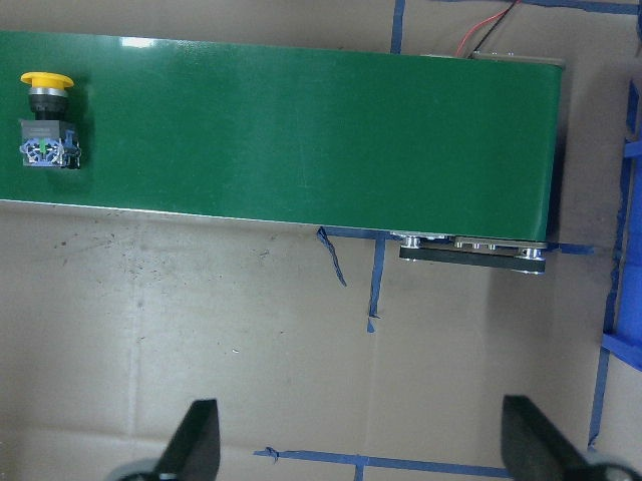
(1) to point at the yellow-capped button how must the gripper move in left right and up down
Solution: left 9.9 in, then up 6.5 in
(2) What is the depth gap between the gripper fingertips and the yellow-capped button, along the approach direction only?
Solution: approx. 9.6 in
